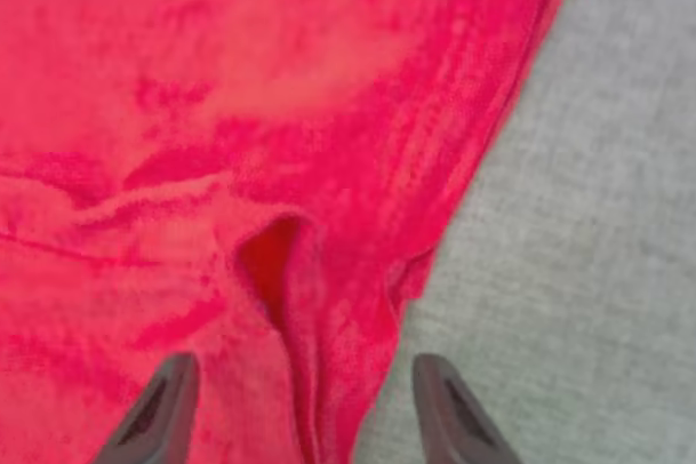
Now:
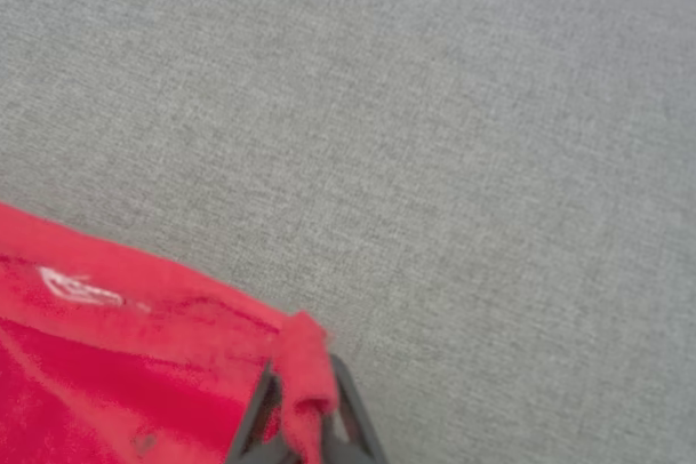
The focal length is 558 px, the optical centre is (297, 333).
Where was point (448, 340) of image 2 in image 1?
out of view
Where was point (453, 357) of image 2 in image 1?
out of view
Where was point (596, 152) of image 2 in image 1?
out of view
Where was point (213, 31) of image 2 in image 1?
out of view
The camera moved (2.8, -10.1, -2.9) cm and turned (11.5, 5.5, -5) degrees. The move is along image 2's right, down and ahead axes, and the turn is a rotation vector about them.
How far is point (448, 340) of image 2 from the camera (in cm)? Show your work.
Match in image 1: out of view, so can't triangulate
Depth by eye ~ 18.7 cm
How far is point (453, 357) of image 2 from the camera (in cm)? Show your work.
Match in image 1: out of view, so can't triangulate
Depth by eye ~ 18.5 cm
